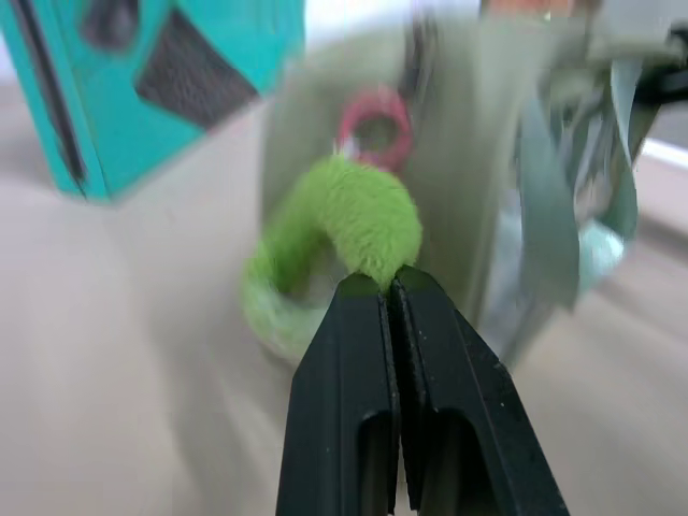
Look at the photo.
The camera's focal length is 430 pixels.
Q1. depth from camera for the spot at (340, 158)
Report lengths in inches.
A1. 4.2 in

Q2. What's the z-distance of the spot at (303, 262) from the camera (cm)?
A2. 11.2 cm

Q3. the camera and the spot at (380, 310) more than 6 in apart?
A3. nope

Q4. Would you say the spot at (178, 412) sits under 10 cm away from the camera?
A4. nope

